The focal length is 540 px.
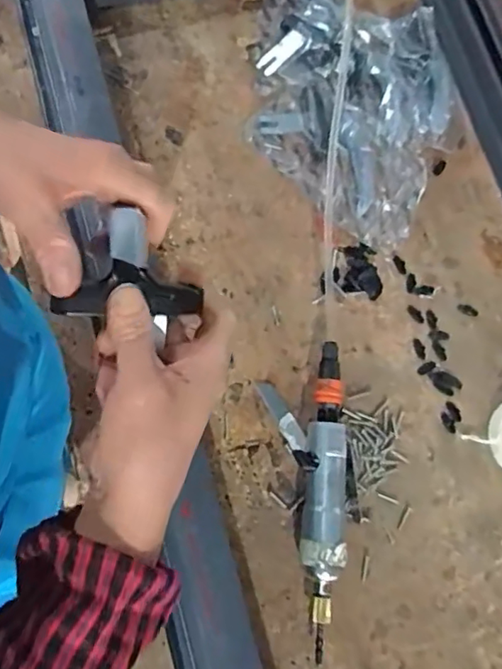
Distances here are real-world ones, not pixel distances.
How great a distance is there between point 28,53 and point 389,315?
0.514 meters

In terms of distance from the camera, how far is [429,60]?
674mm

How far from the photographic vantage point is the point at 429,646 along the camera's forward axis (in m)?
0.550

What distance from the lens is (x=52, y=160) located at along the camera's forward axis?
0.295 m

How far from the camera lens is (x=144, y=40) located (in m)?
0.659

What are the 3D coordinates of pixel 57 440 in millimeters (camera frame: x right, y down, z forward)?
(-160, 87, 421)

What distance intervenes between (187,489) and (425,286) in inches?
14.08

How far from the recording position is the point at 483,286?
0.661 metres

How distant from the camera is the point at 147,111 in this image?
63.0 cm

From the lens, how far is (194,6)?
2.216 feet

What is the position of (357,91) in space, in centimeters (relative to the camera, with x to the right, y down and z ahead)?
(11.6, -28.3, 67.2)

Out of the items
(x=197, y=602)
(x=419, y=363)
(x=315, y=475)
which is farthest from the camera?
(x=419, y=363)

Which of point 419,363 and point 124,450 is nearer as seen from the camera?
point 124,450

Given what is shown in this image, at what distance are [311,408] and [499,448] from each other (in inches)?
7.80

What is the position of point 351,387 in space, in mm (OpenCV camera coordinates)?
(99, 58, 601)

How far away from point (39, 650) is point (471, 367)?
1.714 feet

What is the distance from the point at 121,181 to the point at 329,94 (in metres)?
0.420

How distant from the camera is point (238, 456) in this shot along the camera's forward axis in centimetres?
55.5

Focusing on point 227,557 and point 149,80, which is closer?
point 227,557

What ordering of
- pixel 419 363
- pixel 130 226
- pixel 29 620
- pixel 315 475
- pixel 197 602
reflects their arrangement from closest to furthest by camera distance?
pixel 29 620 → pixel 130 226 → pixel 197 602 → pixel 315 475 → pixel 419 363

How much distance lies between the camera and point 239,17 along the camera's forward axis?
2.250 feet

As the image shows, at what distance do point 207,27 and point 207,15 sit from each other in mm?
16
